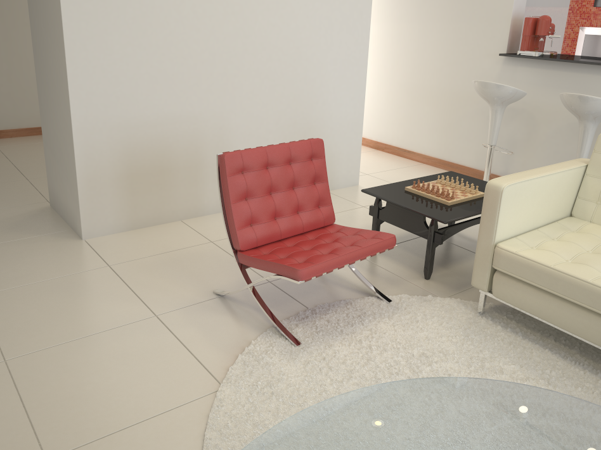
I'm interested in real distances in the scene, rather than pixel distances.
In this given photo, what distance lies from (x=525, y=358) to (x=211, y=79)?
2.69 m

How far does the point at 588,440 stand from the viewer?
1582mm

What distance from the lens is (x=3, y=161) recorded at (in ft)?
18.0

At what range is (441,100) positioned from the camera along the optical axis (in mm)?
5659

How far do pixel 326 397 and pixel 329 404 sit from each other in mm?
671

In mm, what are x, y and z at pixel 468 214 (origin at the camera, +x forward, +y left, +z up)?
(3259, -973, 63)

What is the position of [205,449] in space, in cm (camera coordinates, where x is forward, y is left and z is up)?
(204, 34, -80)

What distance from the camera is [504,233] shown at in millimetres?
2843

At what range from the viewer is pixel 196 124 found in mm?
3976

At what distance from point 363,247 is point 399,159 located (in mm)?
3532

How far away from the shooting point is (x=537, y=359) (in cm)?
264

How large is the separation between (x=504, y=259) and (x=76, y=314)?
2.15 meters

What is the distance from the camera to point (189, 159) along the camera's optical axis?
13.2 ft

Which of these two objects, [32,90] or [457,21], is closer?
[457,21]

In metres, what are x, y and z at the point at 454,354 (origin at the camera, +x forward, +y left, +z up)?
(2.64, -0.72, -0.60)

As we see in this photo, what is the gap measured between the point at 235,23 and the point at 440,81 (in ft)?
8.33

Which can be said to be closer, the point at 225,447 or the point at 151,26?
the point at 225,447

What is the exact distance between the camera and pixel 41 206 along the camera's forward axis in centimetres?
432

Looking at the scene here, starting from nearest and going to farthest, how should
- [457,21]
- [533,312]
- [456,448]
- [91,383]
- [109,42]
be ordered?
[456,448] → [91,383] → [533,312] → [109,42] → [457,21]

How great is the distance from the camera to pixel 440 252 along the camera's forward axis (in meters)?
3.79

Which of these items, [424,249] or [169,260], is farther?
[424,249]

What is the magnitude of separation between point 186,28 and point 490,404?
3037 mm

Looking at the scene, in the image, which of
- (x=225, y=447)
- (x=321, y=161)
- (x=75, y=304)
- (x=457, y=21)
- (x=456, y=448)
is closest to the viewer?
(x=456, y=448)
